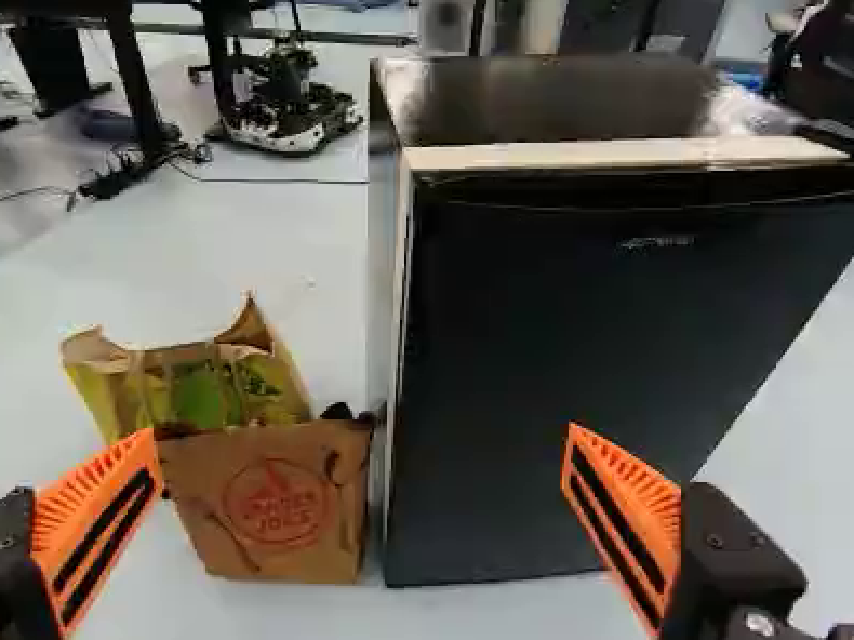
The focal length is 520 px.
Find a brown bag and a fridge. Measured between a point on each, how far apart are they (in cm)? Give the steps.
Brown bag: at (219, 535), depth ≈ 89.6 cm
Fridge: at (615, 370), depth ≈ 59.5 cm
Offset across the image ≈ 62.0 cm
Depth offset = 89.6 - 59.5 = 30.1 cm
Straight-line distance = √(offset across the image² + depth offset²) = √(62.0² + 30.1²) = 68.9 cm
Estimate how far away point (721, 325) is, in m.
0.560
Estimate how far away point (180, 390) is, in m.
1.060
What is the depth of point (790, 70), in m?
1.750
